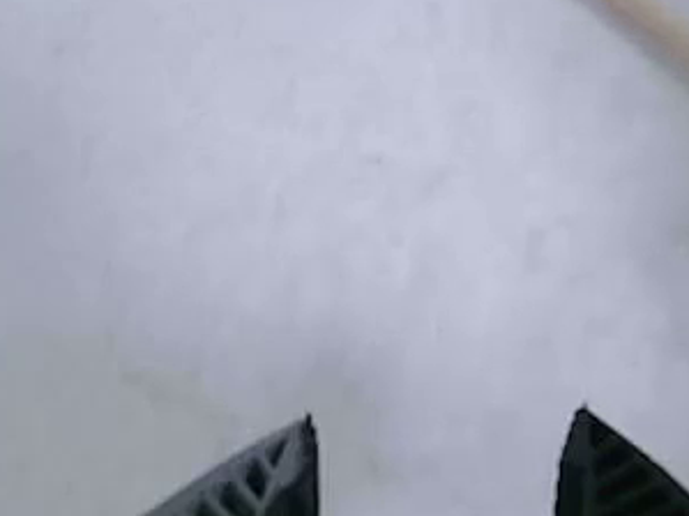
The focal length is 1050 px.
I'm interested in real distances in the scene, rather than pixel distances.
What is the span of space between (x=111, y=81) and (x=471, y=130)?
7.3 centimetres

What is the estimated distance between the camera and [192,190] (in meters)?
0.20

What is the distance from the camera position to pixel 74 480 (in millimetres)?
186

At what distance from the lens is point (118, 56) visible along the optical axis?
0.695ft

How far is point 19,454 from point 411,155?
90 mm

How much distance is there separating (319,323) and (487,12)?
0.07 meters

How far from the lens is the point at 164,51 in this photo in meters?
0.21

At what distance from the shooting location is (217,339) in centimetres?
19.1

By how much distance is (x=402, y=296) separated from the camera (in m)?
0.19

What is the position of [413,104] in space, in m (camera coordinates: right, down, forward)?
(0.013, -0.030, 0.202)

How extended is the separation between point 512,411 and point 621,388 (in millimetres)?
19

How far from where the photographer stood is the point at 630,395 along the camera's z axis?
7.11 inches

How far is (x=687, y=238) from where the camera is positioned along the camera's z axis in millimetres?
188

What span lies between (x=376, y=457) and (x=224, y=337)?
0.04 meters

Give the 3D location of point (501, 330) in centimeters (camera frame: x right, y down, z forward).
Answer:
(2.8, 1.3, 18.6)

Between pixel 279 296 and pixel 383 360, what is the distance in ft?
0.07

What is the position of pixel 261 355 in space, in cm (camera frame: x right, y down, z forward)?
(-1.5, 1.8, 18.9)

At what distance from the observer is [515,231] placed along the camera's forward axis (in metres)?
0.19
